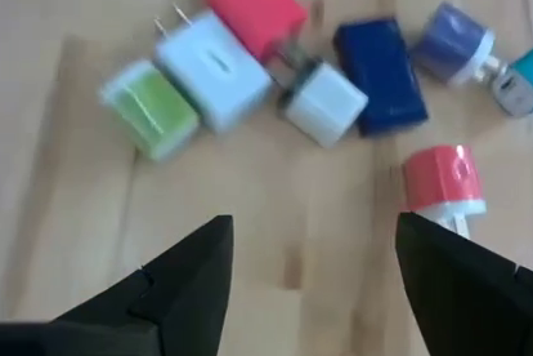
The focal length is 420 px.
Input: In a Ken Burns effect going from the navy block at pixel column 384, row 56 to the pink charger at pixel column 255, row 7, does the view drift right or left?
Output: Left.
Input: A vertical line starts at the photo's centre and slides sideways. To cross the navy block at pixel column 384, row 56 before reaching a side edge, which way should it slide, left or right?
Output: Right.
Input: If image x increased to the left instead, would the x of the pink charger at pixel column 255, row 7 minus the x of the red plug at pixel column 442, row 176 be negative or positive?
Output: Positive.
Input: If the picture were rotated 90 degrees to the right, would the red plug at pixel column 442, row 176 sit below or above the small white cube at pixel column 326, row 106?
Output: Below.
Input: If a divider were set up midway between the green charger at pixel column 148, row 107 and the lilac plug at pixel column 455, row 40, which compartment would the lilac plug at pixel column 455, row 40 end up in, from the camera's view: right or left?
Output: Right.
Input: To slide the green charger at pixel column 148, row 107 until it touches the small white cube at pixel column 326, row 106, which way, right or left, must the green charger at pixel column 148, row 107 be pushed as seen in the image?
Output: Right.
